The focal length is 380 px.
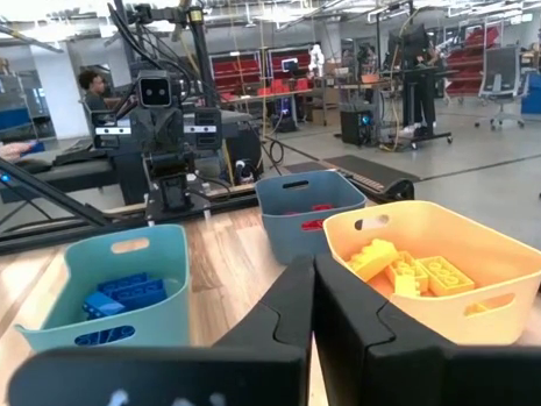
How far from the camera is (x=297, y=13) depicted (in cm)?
467.3

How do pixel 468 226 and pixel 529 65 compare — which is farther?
pixel 529 65

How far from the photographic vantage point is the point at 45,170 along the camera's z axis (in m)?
1.068

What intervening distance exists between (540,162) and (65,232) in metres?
3.992

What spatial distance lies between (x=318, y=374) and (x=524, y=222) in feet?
8.541

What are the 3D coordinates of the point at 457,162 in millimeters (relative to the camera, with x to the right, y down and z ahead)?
(1868, -406, 3738)

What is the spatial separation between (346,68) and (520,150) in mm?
2232

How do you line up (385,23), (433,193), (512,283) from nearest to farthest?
(512,283) → (433,193) → (385,23)

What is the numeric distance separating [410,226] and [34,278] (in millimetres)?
554

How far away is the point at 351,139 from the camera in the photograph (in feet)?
16.457

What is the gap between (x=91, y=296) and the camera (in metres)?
0.421

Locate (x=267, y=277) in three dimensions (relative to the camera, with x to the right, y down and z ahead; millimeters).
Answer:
(-4, 98, 498)

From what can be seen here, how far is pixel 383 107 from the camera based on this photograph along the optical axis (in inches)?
191.54

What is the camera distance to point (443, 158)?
3.883 m

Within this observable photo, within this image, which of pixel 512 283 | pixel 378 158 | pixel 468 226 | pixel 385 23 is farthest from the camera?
pixel 385 23

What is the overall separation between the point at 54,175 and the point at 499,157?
3.904m

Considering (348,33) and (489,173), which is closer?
(489,173)

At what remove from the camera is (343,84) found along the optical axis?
189.54 inches

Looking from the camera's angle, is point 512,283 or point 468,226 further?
point 468,226

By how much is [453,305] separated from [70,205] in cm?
64.9

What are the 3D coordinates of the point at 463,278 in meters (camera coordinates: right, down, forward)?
(0.210, 0.082, 0.405)

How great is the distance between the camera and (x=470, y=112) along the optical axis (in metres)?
5.314

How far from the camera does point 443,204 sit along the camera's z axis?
280.2 cm
